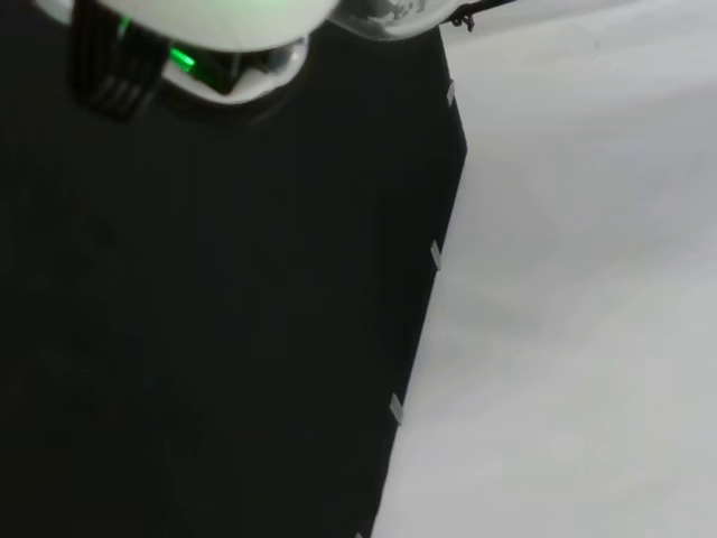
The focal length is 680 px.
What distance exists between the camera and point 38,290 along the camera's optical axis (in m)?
0.360

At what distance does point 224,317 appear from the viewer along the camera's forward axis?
50.9 centimetres

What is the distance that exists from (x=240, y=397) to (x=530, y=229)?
1.847 ft

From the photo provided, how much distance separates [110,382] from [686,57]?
3.265 feet

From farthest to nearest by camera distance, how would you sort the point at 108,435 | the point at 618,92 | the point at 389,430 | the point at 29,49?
the point at 618,92
the point at 389,430
the point at 108,435
the point at 29,49

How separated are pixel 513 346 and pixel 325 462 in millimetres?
302

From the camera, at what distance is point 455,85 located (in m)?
1.262

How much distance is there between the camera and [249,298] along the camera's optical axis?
539mm

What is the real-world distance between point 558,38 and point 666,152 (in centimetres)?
38.1

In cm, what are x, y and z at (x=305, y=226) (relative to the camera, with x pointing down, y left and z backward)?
(-3.9, 5.2, -62.4)

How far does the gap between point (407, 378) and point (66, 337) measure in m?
0.545

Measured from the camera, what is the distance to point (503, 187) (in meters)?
1.037

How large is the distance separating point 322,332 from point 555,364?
0.307m

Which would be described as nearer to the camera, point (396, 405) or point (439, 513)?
point (439, 513)

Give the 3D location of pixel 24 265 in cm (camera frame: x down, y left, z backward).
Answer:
(-0.3, 17.2, -35.2)

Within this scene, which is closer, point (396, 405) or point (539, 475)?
point (539, 475)

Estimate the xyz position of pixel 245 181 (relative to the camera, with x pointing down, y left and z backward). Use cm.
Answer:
(-7.0, 9.1, -53.7)

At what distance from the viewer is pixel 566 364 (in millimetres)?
796

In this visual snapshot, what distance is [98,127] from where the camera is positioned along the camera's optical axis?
0.398 m

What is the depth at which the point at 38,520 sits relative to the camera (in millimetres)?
359

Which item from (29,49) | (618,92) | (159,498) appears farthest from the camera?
(618,92)

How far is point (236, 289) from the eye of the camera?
1.722 ft

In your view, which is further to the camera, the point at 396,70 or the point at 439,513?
the point at 396,70
